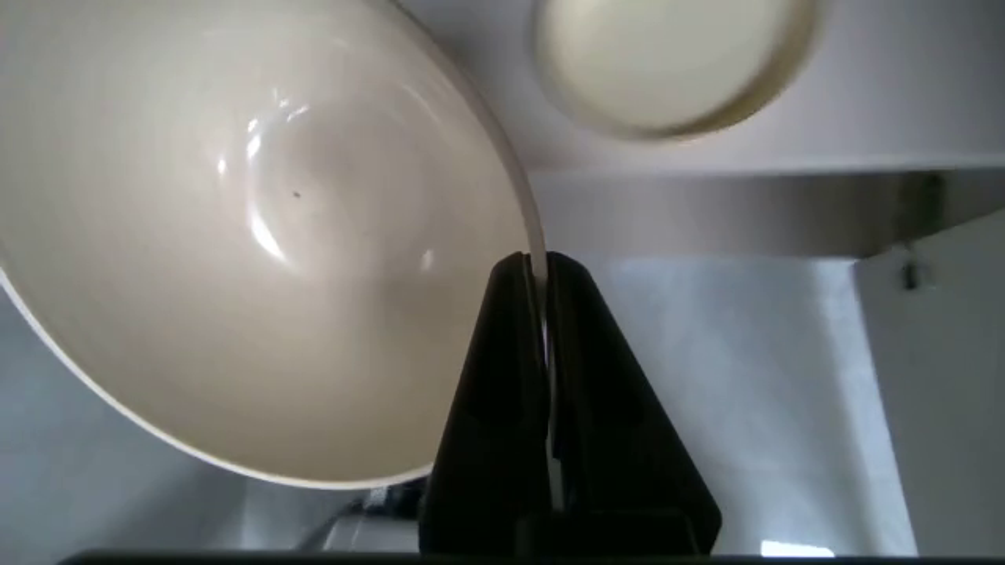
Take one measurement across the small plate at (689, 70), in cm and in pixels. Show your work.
Actual span ≈ 14.7 cm
Edges: (539, 70), (798, 70)
Span in the image = 798 - 539 = 259 px
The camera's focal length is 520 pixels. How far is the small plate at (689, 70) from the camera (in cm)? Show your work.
Depth = focal length * actual span / span in the image = 520 * 14.7 / 259 = 29.5 cm
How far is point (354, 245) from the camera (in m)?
0.178
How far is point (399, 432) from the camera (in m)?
0.156
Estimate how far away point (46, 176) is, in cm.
14.2
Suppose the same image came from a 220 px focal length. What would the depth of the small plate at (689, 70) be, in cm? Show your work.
Depth = focal length * actual span / span in the image = 220 * 14.7 / 259 = 12.5 cm
